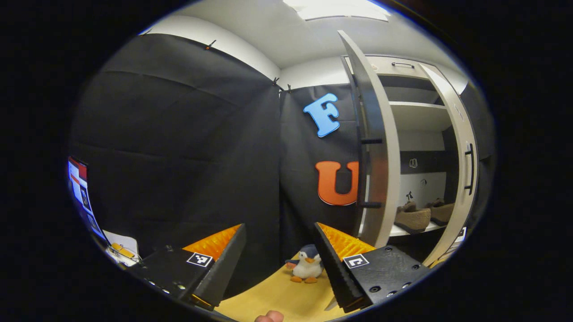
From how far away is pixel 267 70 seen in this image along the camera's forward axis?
1.373 metres

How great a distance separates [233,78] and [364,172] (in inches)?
29.96

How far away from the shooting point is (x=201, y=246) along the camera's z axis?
80mm

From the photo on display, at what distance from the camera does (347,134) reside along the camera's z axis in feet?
2.698

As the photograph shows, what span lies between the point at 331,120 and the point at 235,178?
71.5cm

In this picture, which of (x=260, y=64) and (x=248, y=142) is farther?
(x=260, y=64)

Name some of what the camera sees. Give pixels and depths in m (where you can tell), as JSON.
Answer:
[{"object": "penguin plush", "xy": [306, 264], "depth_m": 0.405}, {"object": "screen", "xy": [80, 187]}, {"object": "white shoe cabinet", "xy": [418, 116]}]

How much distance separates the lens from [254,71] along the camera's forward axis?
0.715 metres

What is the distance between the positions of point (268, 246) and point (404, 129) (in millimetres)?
996

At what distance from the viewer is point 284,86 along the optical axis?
102.6 cm

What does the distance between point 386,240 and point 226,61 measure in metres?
0.996

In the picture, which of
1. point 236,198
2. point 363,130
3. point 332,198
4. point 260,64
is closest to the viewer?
point 363,130

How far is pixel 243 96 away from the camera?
667 millimetres

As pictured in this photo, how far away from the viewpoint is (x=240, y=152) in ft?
2.141

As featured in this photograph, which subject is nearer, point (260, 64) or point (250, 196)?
point (250, 196)

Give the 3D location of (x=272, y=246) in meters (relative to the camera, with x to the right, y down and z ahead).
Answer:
(-0.084, 0.590, 0.749)

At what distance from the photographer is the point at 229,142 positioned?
60.9cm

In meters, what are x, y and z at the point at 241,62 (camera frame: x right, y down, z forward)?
(-0.261, -0.673, 0.615)
